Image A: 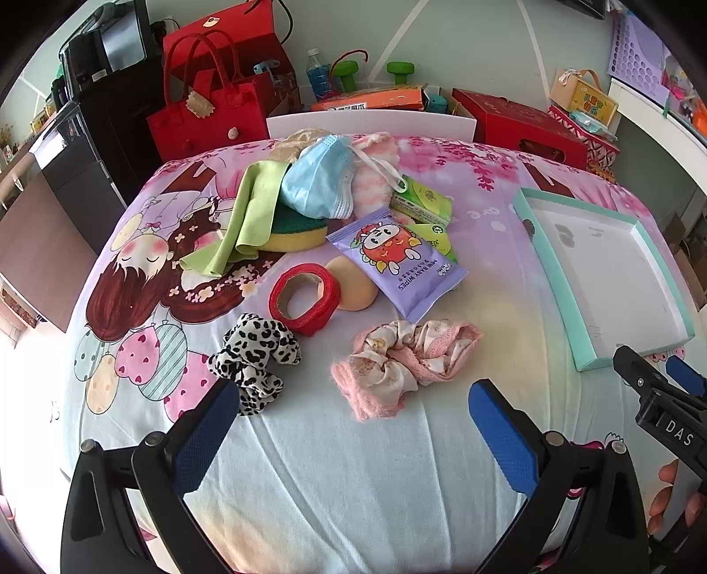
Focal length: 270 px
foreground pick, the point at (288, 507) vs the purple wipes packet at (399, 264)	point at (288, 507)
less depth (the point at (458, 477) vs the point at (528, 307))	point at (458, 477)
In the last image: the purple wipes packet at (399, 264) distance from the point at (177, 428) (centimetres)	17.6
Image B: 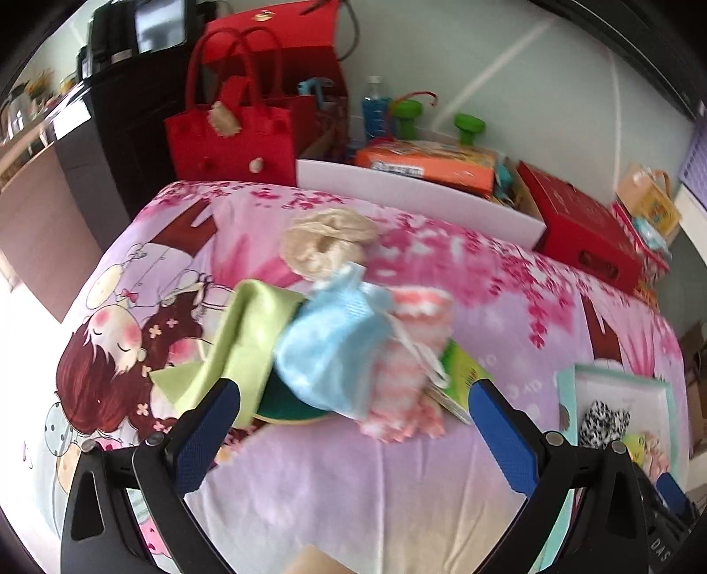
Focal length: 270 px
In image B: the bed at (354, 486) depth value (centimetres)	16.5
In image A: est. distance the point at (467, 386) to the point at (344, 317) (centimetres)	10.8
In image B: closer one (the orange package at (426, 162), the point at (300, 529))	point at (300, 529)
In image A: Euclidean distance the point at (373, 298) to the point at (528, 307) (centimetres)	14.5
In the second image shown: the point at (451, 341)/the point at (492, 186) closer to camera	point at (451, 341)
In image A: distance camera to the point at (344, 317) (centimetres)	21.3
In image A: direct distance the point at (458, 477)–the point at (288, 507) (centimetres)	11.4
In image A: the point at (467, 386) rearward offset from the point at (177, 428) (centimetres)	11.2
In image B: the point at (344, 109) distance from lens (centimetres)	51.0
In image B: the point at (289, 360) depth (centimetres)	15.8
